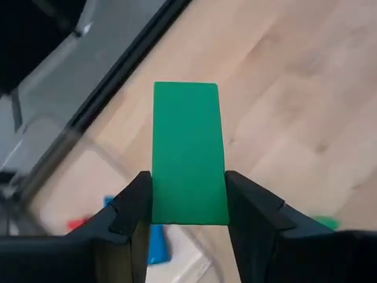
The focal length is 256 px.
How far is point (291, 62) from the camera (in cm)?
30.6
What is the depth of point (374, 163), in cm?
26.8
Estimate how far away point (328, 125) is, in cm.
28.5
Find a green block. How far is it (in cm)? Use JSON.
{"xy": [189, 153], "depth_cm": 10.1}
